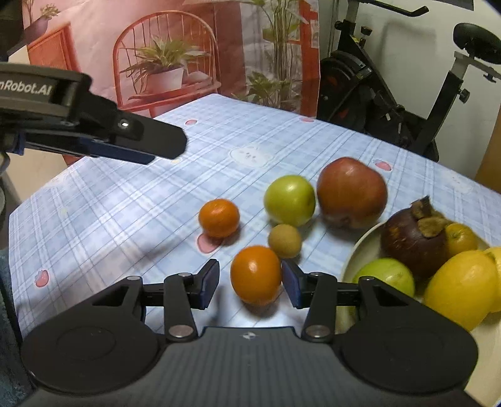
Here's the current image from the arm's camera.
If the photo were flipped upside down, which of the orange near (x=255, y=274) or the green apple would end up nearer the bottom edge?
The green apple
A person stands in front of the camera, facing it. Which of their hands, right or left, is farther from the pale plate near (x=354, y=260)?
Right
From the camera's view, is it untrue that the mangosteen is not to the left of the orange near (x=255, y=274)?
No
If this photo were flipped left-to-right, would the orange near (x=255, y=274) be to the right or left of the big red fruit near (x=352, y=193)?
Right
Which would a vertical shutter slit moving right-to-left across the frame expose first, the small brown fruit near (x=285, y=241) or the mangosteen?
The mangosteen
